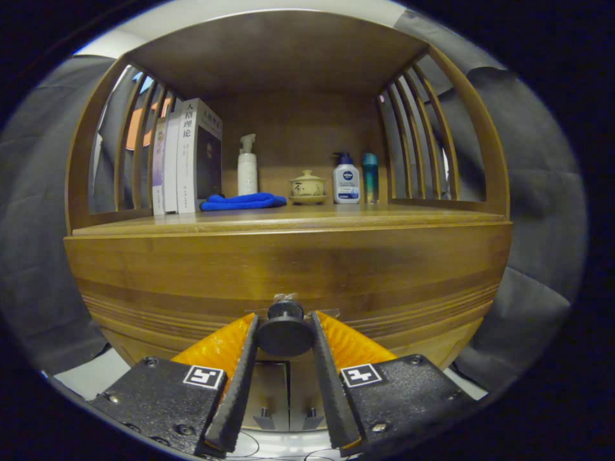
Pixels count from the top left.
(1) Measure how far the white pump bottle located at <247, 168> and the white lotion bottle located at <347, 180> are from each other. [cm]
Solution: 22.6 cm
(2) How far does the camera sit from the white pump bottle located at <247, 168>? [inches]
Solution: 16.8 in
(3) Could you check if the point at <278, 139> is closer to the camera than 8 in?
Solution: no
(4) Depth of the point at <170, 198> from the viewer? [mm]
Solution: 313 mm
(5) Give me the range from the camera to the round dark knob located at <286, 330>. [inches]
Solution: 4.3 in
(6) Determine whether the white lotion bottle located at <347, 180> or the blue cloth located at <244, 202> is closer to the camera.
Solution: the blue cloth
